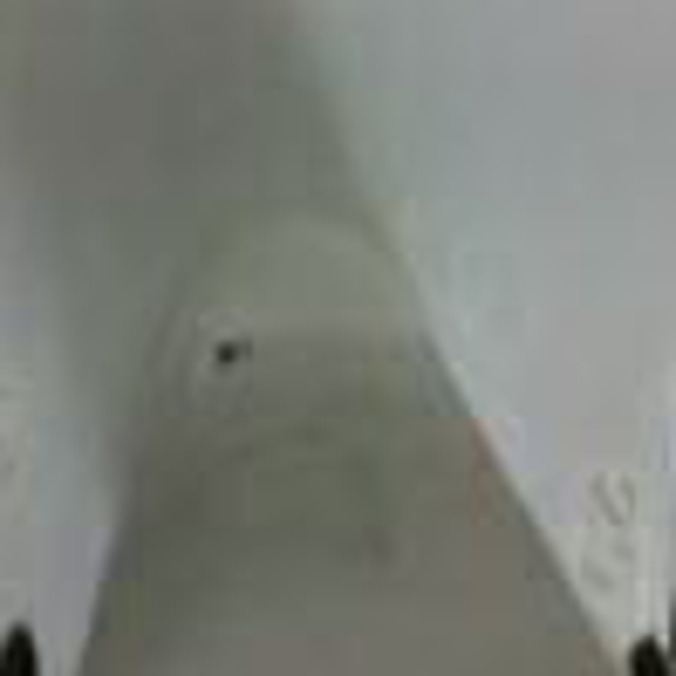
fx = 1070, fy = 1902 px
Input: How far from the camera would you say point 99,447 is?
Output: 5.9 inches
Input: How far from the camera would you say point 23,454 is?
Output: 5.8 inches
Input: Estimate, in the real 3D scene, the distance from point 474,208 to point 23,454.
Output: 2.6 inches
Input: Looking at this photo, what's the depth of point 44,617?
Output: 5.9 inches
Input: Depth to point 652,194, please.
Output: 5.9 inches
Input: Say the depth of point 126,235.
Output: 5.7 inches
